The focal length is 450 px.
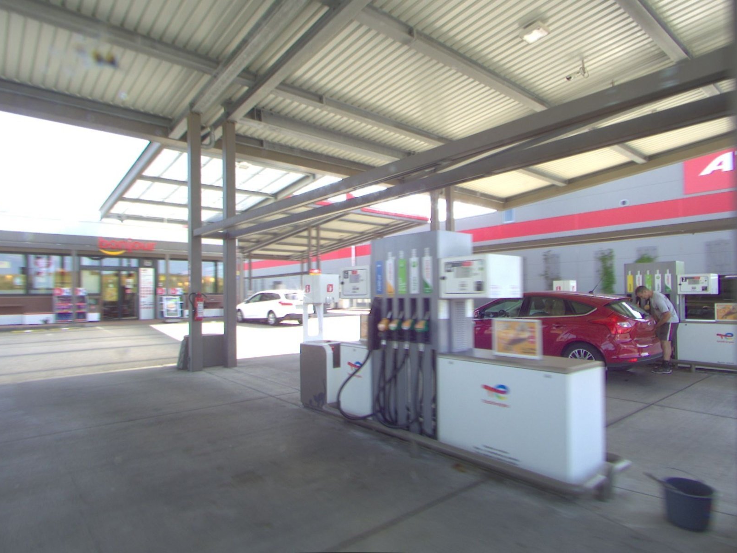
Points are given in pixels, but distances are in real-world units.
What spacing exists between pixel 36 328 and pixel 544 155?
63.2 feet

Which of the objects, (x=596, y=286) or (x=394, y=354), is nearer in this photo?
(x=394, y=354)

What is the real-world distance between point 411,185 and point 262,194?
49.4 ft

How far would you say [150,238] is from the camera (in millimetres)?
21359

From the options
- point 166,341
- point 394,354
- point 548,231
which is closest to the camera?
point 394,354

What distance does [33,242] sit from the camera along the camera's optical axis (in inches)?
718

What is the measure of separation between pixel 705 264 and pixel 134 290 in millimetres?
31057

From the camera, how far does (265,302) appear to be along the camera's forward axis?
1961 cm

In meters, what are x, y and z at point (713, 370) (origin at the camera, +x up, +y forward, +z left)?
(-1.64, 8.41, -6.21)

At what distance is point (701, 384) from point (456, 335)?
5726 millimetres

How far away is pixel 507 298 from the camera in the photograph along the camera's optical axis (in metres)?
3.94

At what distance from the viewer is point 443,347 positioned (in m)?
4.17

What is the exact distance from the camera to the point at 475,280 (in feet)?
12.9

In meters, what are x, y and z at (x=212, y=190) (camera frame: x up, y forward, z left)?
(3.28, 17.80, 6.22)

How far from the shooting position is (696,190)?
83.3 ft

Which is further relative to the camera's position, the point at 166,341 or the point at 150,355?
the point at 166,341

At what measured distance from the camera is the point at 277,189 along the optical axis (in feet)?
63.9

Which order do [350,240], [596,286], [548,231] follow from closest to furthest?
1. [596,286]
2. [548,231]
3. [350,240]

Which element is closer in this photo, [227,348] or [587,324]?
[587,324]

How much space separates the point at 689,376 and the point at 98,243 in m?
21.5

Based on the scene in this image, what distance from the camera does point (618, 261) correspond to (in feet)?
92.3

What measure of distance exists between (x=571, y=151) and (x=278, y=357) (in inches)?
308

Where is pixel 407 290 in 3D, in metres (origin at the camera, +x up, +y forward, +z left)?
(-0.14, 4.49, -0.38)
